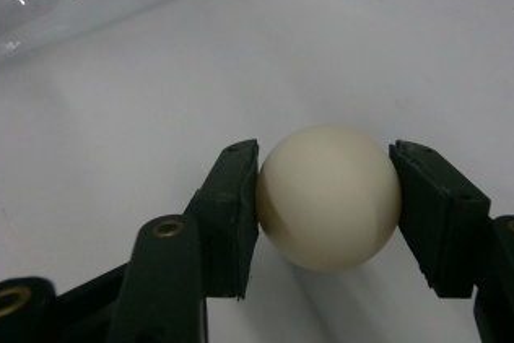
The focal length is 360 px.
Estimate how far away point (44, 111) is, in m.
0.142
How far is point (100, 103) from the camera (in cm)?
14.5
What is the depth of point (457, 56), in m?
0.170
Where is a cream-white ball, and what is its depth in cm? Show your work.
Position in the image: (329, 197)
Endpoints: (329, 125), (329, 270)
Size in pixels = 270 - 125 = 145 px
True size ≈ 3.4 cm
Depth = focal length * true size / size in pixels = 360 * 3.4 / 145 = 8.4 cm
